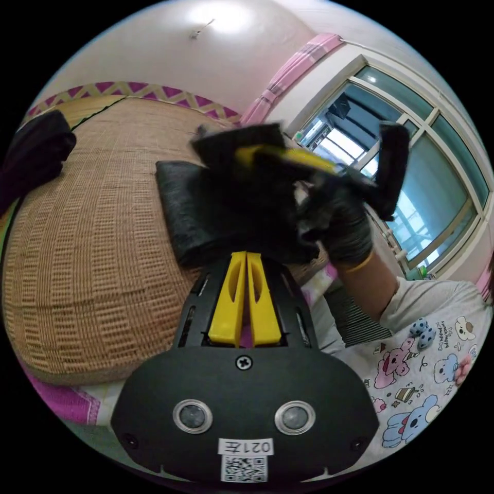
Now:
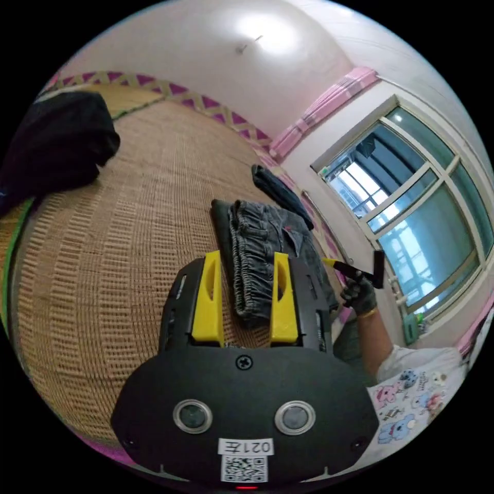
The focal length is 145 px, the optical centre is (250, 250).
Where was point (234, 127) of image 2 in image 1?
[200, 110]
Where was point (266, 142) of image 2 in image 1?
[236, 119]
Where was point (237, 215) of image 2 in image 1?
moved
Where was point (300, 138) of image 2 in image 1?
[269, 108]
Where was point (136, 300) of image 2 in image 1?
[78, 241]
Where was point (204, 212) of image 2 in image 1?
[148, 174]
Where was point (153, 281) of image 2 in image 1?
[92, 226]
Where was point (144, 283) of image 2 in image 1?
[85, 228]
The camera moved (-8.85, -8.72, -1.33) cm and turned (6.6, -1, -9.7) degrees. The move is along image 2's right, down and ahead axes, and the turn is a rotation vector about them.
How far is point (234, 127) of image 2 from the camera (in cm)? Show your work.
Match in image 1: (200, 110)
Lens distortion: too large to triangulate
Depth by eye ≈ 130.9 cm
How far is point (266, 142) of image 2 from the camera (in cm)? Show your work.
Match in image 1: (236, 119)
Lens distortion: too large to triangulate
Depth by eye ≈ 157.8 cm
